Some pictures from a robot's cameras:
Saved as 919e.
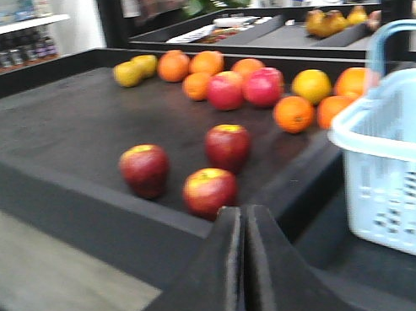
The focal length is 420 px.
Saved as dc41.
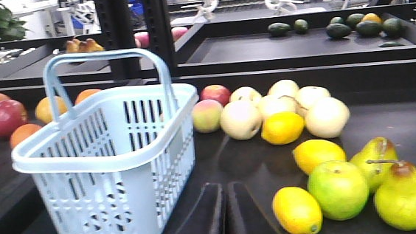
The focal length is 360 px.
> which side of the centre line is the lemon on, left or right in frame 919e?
left
